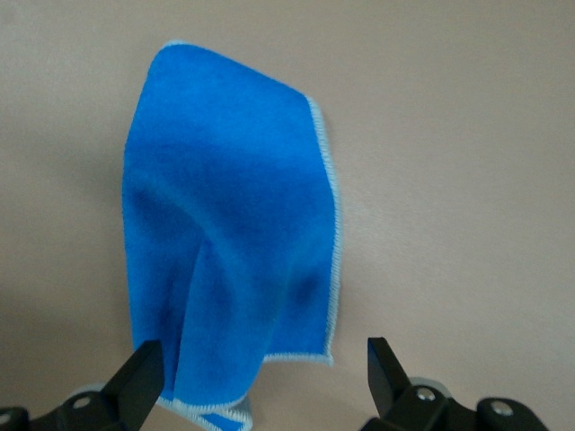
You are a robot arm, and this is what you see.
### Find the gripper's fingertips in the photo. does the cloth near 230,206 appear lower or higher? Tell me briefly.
The cloth near 230,206 is higher in the photo.

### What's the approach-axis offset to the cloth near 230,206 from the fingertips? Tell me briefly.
The gripper's remaining advance to be level with the cloth near 230,206 is 50 mm.

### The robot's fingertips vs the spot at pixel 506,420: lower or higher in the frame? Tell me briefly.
The robot's fingertips are higher in the frame.

